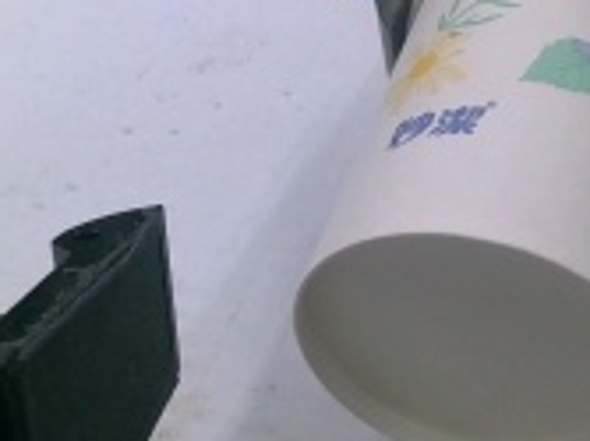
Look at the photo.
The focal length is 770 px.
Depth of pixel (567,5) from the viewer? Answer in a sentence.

Pixel (567,5) lies at roughly 126 millimeters from the camera.

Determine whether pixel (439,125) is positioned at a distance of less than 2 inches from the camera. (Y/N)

N

